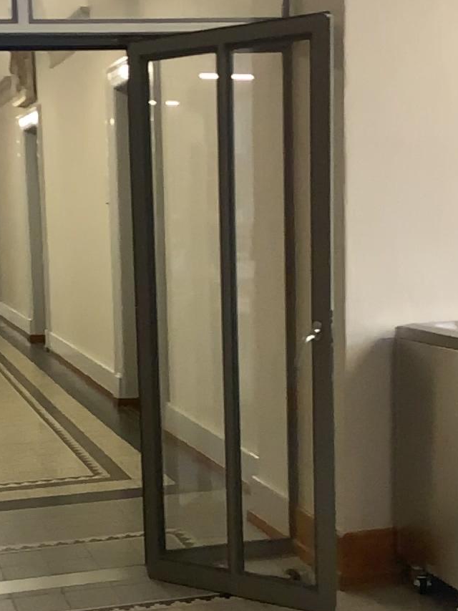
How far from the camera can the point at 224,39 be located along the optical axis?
4.18 metres

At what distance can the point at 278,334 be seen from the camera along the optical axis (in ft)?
16.0

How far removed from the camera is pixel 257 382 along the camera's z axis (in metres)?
5.01

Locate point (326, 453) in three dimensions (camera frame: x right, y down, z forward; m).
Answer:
(0.38, 0.57, 4.42)

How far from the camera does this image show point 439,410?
4.06 metres

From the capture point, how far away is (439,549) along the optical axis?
415 cm

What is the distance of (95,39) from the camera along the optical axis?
431 centimetres

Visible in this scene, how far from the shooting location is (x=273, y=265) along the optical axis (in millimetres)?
4899

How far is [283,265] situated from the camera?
477 cm

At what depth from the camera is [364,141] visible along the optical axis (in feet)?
14.2
